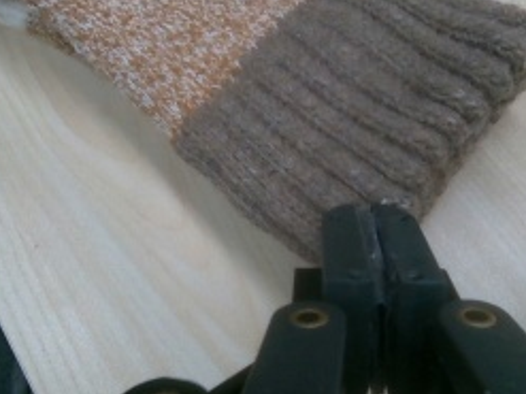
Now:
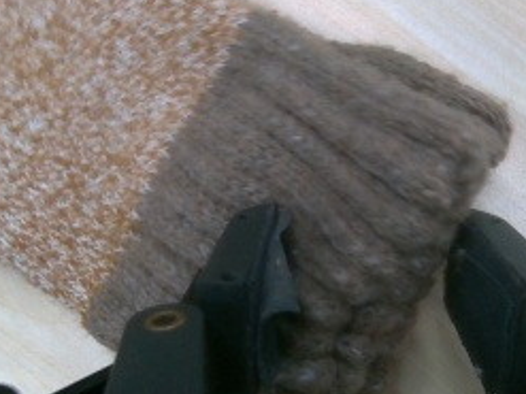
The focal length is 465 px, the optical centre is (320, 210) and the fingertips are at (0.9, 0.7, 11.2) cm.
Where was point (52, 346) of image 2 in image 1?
[124, 180]
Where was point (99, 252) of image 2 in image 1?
[198, 84]
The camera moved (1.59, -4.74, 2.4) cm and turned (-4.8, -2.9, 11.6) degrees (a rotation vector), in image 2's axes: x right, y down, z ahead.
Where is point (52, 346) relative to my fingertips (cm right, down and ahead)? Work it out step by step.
In image 1: (124, 180)
Lens distortion: small
Without the rotation = (124, 180) rotated by (4.8, 2.9, -11.6) degrees = (144, 179)
Parallax in y = 179 − 346 = -167 px
Pixels from centre = 179 − 210 = -31 px
Depth = (focal length × move down − pixels from centre × move ahead) / parallax = (465 × (-4.74) − (-31) × 2.4) / (-167) = (-2204.1 − (-74.4)) / (-167) = -2129.7 / (-167) = 12.8 cm
Right of the camera = (x − centre x) × depth / focal length = (52 − 320) × 12.8 / 465 = -7.4 cm
Down from the camera = (y − centre y) × depth / focal length = (346 − 210) × 12.8 / 465 = 3.7 cm
From the fingertips = (right, down, depth) − fingertips = (-7.4, 3.7, 12.8) − (0.9, 0.7, 11.2) = (-8.3, 3.0, 1.6) cm
Is that point where the fingertips would close? no
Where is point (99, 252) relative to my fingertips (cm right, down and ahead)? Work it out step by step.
In image 1: (198, 84)
Lens distortion: small
Without the rotation = (198, 84) rotated by (4.8, 2.9, -11.6) degrees = (193, 69)
Parallax in y = 69 − 252 = -183 px
Pixels from centre = 69 − 210 = -141 px
Depth = (focal length × move down − pixels from centre × move ahead) / parallax = (465 × (-4.74) − (-141) × 2.4) / (-183) = (-2204.1 − (-338.4)) / (-183) = -1865.7 / (-183) = 10.2 cm
Right of the camera = (x − centre x) × depth / focal length = (99 − 320) × 10.2 / 465 = -4.8 cm
Down from the camera = (y − centre y) × depth / focal length = (252 − 210) × 10.2 / 465 = 0.9 cm
From the fingertips = (right, down, depth) − fingertips = (-4.8, 0.9, 10.2) − (0.9, 0.7, 11.2) = (-5.7, 0.2, -1.0) cm
Is that point where the fingertips would close? no
